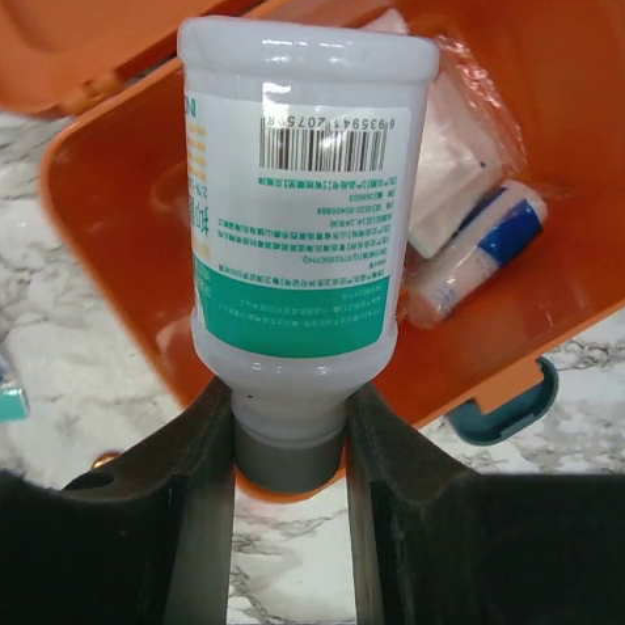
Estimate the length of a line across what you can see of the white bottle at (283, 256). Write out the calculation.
True size: about 4.0 cm
Endpoints: (193, 248), (400, 268)
Size in pixels = sqrt((400 - 193)^2 + (268 - 248)^2) = 208 px
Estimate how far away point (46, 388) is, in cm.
30.6
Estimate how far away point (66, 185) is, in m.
0.177
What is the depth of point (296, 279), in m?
0.090
